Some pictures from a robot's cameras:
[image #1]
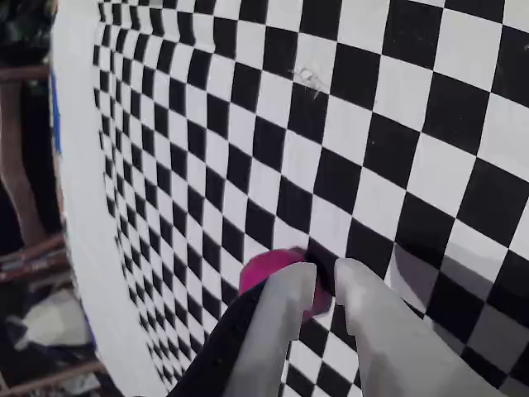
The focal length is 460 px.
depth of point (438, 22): 12 cm
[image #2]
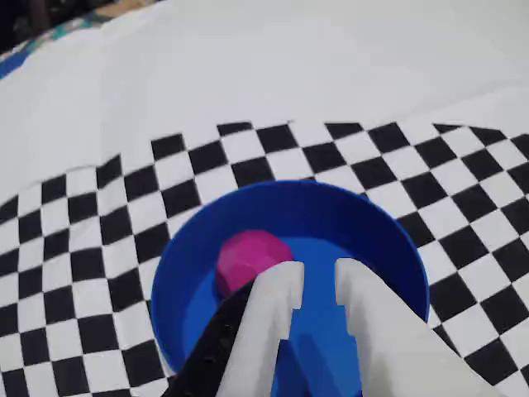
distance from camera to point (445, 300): 19 cm
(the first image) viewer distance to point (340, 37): 15 cm
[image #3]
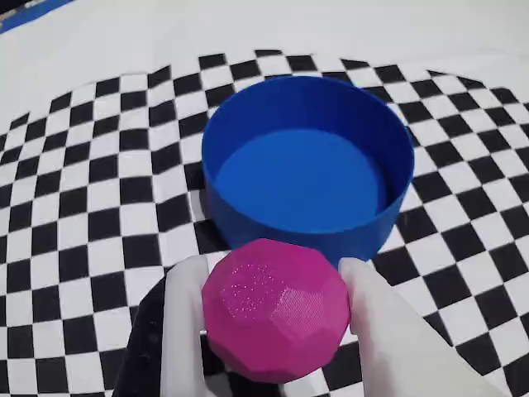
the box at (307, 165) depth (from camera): 25 cm
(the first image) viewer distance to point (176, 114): 25 cm
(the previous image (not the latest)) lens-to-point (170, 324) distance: 17 cm
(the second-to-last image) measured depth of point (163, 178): 24 cm
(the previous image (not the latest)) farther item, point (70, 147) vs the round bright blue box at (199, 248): Point (70, 147)
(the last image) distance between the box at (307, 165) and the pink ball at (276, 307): 16 cm
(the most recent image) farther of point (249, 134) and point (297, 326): Point (249, 134)
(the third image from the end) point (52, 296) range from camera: 122 cm
